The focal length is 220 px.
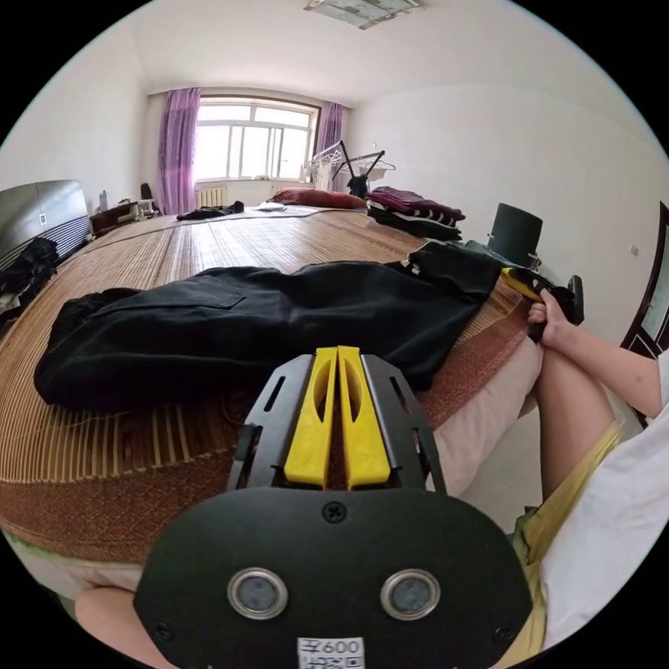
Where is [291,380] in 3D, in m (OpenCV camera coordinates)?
(-0.020, 0.021, 0.097)

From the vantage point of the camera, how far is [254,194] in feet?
13.933

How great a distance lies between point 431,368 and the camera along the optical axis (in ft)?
0.801

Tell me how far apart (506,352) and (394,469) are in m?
0.399

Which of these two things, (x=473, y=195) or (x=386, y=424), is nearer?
(x=386, y=424)

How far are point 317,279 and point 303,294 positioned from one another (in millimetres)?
47

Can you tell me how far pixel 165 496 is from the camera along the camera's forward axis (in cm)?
10.9

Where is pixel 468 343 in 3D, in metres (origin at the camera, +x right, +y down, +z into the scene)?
(0.230, 0.013, 0.328)

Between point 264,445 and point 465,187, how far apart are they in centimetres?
389.0

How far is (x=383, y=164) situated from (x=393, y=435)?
461.4cm

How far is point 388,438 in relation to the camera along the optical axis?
70 millimetres

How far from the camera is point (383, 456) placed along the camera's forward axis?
0.065m

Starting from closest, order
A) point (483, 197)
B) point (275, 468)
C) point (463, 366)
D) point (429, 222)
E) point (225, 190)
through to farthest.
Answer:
point (275, 468)
point (463, 366)
point (429, 222)
point (483, 197)
point (225, 190)

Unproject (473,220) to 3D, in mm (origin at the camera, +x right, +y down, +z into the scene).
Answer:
(2068, -1735, 2587)

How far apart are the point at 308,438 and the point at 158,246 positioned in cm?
97.6

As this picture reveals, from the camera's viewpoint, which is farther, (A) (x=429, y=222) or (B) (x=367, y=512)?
(A) (x=429, y=222)

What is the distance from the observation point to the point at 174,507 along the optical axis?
0.342 ft

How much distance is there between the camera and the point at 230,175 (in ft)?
12.468

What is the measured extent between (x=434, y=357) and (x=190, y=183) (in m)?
5.491

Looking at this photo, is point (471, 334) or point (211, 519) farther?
point (471, 334)

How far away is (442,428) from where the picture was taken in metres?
0.203

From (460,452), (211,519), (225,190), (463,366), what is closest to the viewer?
(211,519)

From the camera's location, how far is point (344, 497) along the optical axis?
47 mm
